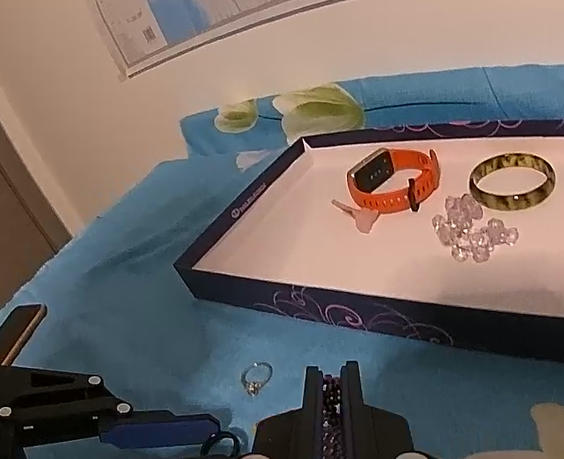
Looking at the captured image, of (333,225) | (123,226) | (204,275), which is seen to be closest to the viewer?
(204,275)

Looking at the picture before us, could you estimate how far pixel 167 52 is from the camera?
62.7cm

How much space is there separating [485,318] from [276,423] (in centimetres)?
12.2

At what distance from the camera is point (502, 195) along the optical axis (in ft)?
0.85

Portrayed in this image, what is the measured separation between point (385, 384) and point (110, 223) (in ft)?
1.43

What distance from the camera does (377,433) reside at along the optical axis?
0.09m

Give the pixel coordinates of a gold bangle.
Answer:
[513, 179]

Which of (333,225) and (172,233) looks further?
(172,233)

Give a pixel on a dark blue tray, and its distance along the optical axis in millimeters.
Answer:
(419,329), 207 millimeters

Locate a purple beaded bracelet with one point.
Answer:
[332,435]

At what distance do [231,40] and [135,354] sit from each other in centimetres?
40.9

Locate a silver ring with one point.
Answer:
(256,376)

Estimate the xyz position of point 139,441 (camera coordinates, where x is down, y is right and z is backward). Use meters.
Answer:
(0.102, -0.072, -0.195)

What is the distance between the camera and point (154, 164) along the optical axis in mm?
859

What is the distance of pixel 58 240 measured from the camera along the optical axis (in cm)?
136.2

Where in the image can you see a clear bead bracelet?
(475,232)

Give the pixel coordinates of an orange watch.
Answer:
(394, 181)

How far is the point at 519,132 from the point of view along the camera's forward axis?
0.29 meters

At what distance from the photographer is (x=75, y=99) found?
0.90 meters

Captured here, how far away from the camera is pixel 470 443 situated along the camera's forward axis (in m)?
0.16

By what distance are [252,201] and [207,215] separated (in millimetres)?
73

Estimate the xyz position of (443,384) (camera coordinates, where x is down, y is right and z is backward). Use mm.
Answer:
(71, 74, -188)

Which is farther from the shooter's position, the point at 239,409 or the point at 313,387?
the point at 239,409
